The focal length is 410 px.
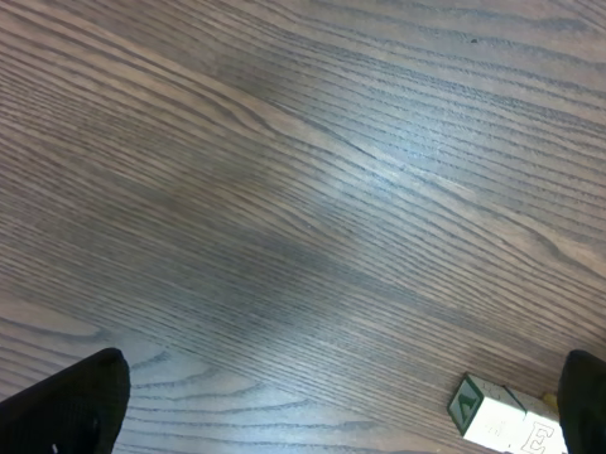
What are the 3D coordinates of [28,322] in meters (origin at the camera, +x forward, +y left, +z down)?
(0.254, 0.161, 0.056)

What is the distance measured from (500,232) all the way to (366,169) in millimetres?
95

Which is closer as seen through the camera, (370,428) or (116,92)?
(116,92)

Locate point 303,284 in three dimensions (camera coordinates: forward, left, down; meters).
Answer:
(0.252, -0.001, 0.035)

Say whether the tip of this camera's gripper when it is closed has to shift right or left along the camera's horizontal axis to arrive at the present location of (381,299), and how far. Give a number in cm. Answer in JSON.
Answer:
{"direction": "right", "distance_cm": 4.3}

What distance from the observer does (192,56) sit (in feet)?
0.760

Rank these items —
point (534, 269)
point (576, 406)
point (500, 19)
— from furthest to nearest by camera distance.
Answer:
1. point (534, 269)
2. point (500, 19)
3. point (576, 406)

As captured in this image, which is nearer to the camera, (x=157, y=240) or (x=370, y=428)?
(x=157, y=240)

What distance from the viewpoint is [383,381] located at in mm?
263

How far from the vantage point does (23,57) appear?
23.1 centimetres

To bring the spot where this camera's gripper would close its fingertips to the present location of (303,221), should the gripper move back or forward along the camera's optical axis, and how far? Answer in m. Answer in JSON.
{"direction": "forward", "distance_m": 0.151}

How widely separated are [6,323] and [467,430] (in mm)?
281

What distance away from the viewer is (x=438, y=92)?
0.774 ft

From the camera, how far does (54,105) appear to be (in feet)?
0.771

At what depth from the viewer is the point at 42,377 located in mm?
259

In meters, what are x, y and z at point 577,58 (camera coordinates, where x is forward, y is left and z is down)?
(0.234, -0.167, -0.103)

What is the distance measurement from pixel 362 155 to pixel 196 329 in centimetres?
14.6

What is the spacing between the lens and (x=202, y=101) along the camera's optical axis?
0.235 metres

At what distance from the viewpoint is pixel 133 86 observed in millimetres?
234

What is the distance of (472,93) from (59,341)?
0.287 m

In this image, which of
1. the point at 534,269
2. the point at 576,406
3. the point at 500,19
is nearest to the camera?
the point at 576,406

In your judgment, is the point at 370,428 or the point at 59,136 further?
the point at 370,428

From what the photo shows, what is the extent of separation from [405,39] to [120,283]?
8.61 inches

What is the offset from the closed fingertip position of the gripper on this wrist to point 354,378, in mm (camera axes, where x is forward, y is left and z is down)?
(168, -26, 64)

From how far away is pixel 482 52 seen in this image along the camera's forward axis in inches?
9.17

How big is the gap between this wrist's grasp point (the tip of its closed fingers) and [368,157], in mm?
167
